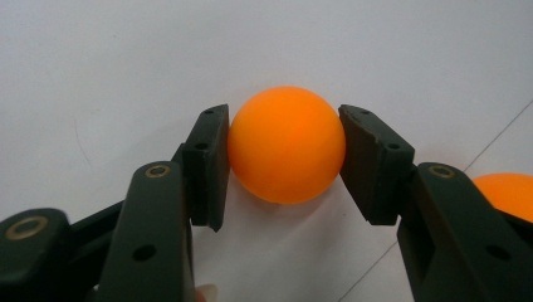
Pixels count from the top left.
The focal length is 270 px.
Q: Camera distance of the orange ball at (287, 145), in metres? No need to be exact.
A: 0.08
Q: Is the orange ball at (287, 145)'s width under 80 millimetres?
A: yep
